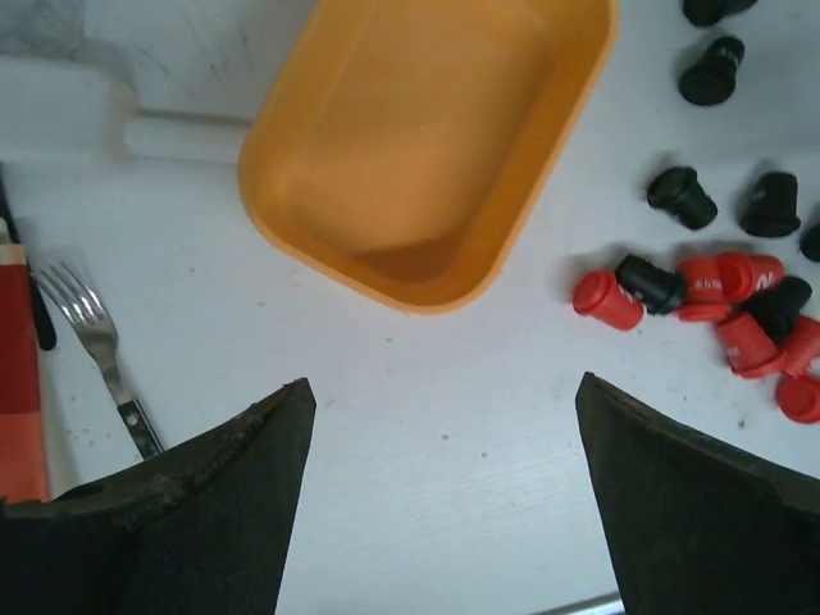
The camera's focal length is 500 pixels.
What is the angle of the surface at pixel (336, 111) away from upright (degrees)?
88°

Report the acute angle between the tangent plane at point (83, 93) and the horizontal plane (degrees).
5°

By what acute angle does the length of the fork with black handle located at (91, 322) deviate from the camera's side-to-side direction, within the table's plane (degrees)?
60°

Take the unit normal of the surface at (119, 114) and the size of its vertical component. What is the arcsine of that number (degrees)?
6°

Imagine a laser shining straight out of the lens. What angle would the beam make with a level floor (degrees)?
83°

